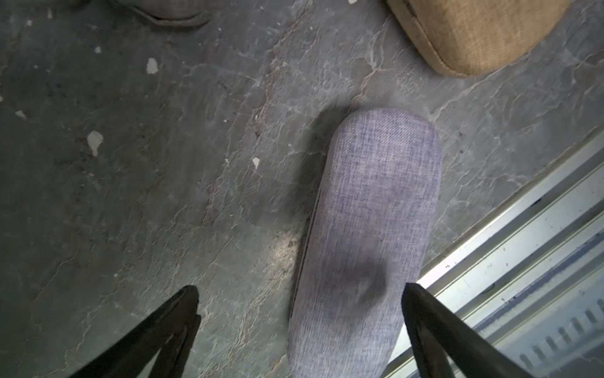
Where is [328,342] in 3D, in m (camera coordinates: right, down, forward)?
(0.015, 0.080, 0.111)

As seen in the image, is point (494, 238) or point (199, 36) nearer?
point (199, 36)

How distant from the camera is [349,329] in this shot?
110mm

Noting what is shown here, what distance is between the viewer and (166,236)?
0.13 metres

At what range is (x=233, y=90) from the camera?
11.7 centimetres

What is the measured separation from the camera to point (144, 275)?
13.6 centimetres

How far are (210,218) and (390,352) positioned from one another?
0.423 ft

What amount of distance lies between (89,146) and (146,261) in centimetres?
7.1

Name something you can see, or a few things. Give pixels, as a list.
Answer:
- lilac glasses case (376, 202)

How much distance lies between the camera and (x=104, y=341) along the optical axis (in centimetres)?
14.4

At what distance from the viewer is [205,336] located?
0.15m

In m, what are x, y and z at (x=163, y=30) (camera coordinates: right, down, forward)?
(-0.072, -0.074, 0.110)

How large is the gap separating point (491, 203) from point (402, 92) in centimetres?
9.1

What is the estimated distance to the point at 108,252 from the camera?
13.2cm

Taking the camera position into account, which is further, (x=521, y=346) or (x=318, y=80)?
(x=521, y=346)

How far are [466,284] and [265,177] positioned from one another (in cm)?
15.5

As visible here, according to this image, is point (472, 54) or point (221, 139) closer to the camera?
point (472, 54)

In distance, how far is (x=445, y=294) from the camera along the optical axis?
14.8 cm
